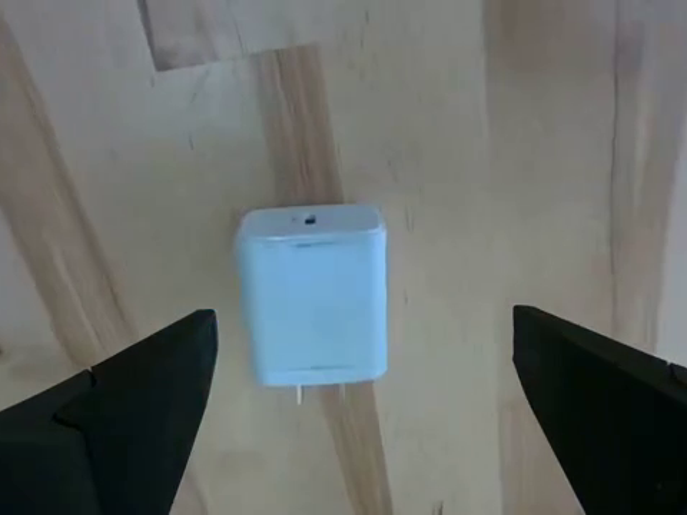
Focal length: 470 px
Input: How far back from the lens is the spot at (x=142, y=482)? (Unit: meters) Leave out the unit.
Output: 0.072
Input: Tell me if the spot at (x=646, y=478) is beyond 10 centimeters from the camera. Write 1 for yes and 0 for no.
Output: 0
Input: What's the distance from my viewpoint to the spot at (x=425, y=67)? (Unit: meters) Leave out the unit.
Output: 0.127
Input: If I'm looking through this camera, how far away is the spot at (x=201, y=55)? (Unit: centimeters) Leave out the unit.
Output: 12.1
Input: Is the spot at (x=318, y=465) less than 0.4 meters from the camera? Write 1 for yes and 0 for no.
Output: 1
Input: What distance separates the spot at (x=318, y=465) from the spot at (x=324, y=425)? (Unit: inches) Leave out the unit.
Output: 0.8
